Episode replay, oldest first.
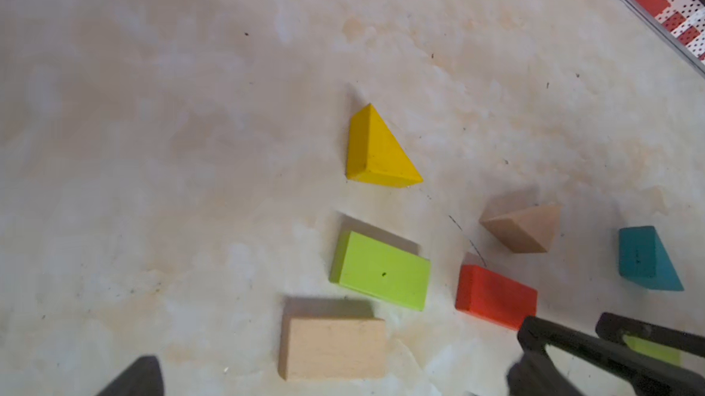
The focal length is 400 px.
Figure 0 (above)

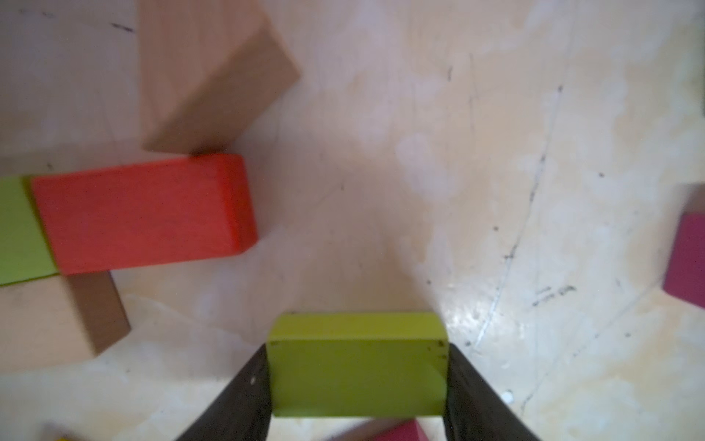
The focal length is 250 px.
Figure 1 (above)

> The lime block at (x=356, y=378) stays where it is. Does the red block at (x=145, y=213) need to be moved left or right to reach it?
Right
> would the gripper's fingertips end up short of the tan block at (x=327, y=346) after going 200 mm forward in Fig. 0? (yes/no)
No
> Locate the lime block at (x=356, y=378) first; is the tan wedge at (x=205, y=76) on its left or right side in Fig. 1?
Left
